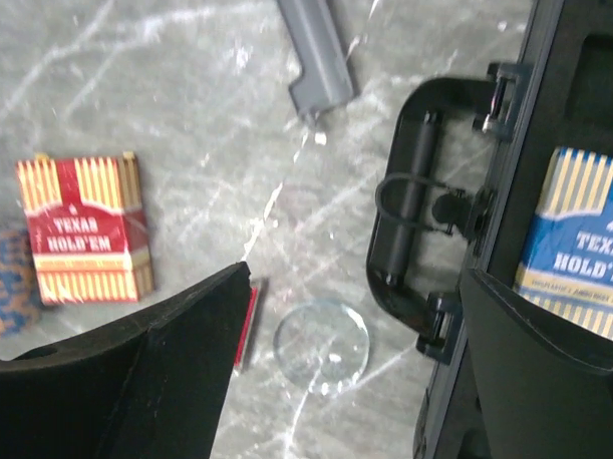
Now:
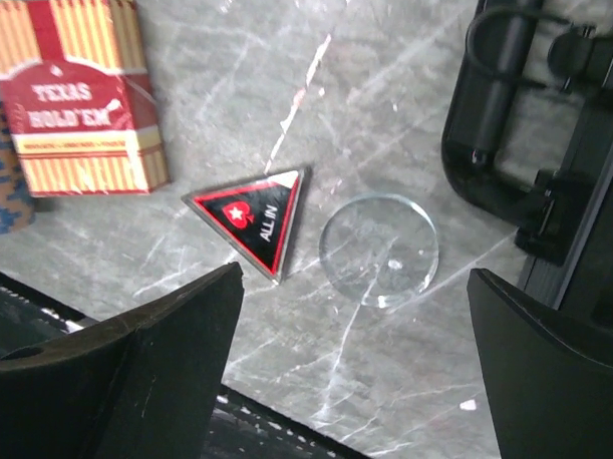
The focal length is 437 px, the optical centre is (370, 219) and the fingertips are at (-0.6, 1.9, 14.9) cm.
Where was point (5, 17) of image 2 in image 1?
[39, 171]
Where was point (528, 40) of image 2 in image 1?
[421, 196]
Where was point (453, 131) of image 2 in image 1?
[373, 258]
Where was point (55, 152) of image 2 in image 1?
[65, 268]
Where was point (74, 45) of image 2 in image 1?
[88, 191]
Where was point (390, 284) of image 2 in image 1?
[332, 374]
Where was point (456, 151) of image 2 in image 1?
[376, 273]
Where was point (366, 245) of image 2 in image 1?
[311, 342]
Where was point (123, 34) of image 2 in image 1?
[126, 183]
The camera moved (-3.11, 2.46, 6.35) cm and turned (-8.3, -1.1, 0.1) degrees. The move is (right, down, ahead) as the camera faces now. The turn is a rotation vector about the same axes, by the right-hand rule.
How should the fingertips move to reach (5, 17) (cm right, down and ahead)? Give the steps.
Same point in image 1: (39, 171)
Lens distortion: small
With the camera's turn undone = (39, 171) rotated by (8.3, 1.1, -0.1) degrees = (43, 107)
Parallax in y = 107 - 17 = 90 px
Pixels from centre = 107 - 219 = -112 px
Depth = (focal length * move down - pixels from centre * move ahead) / parallax = (437 * 2.46 - (-112) * 6.35) / 90 = (1075.02 - (-711.2)) / 90 = 1786.22 / 90 = 19.8 cm
Right of the camera: about -16.7 cm
Down from the camera: about -9.3 cm
Offset = (right, down, depth) - fingertips = (-16.7, -9.3, 19.8) - (-0.6, 1.9, 14.9) = (-16.1, -11.2, 4.9) cm
Between the fingers? no
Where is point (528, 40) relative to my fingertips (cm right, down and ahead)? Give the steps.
Same point in image 1: (421, 196)
Lens distortion: small
With the camera's turn undone = (421, 196) rotated by (8.3, 1.1, -0.1) degrees = (430, 131)
Parallax in x = 430 - 528 = -98 px
Pixels from centre = 430 - 370 = 60 px
Depth = (focal length * move right - pixels from centre * move ahead) / parallax = (437 * (-3.11) - 60 * 6.35) / (-98) = (-1359.07 - 381) / (-98) = -1740.07 / (-98) = 17.8 cm
Right of the camera = (x - centre x) * depth / focal length = (528 - 370) * 17.8 / 437 = 6.4 cm
Down from the camera = (y - centre y) * depth / focal length = (40 - 219) * 17.8 / 437 = -7.3 cm
Offset = (right, down, depth) - fingertips = (6.4, -7.3, 17.8) - (-0.6, 1.9, 14.9) = (7.0, -9.2, 2.9) cm
Between the fingers? no
